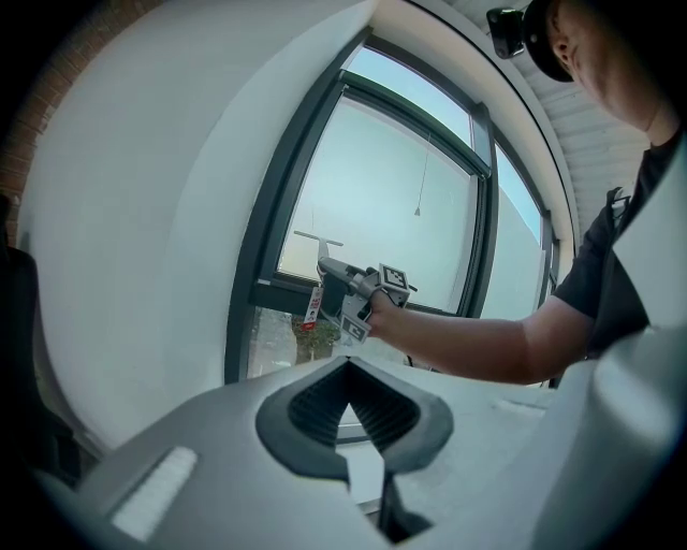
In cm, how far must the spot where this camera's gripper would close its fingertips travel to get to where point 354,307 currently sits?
16.9

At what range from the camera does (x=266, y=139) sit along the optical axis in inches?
9.84

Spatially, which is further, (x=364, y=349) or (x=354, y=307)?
(x=364, y=349)

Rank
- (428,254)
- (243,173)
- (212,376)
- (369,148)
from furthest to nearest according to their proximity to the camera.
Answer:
(428,254) > (369,148) > (212,376) > (243,173)

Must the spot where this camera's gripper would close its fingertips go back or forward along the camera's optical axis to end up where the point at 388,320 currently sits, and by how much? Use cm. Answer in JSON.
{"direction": "forward", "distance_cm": 16.1}

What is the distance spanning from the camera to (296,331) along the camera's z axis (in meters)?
0.525

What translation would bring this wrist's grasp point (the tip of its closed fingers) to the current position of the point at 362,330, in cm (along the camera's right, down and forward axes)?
(1.9, 3.7, 15.1)

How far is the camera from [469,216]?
653 mm

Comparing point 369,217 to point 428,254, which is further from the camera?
point 428,254

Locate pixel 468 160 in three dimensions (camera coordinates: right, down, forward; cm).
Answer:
(57.3, -54.2, 55.2)

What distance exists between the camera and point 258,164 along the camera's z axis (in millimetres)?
272

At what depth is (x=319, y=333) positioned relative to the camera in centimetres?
54.9

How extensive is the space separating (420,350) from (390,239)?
1.338 feet

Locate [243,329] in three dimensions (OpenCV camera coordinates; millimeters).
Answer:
(-252, 130, 346)

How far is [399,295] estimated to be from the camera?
1.016 feet

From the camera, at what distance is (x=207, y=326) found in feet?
0.805

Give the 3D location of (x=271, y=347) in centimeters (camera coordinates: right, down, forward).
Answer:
(-26.2, 25.0, 50.7)

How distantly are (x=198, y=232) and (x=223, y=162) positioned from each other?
102 millimetres

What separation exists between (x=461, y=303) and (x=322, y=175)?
0.768 metres

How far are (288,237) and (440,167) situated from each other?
2.365 ft

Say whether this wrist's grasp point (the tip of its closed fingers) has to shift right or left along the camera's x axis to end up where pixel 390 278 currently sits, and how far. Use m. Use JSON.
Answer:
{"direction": "right", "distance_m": 0.080}

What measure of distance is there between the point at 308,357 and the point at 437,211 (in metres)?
0.781

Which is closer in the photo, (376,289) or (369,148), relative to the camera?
(376,289)

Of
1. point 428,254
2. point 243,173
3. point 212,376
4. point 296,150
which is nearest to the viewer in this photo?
point 243,173

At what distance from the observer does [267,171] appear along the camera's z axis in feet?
1.058

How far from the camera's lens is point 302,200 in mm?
458

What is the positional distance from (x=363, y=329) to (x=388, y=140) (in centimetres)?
67.6
